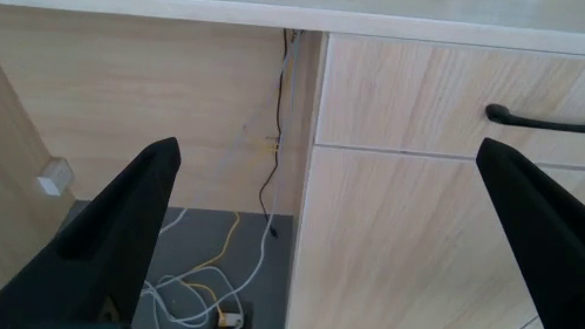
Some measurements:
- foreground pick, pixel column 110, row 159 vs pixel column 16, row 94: Pixel column 16, row 94.
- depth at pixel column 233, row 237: 47.2 inches.
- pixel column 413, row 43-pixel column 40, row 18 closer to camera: Pixel column 413, row 43.
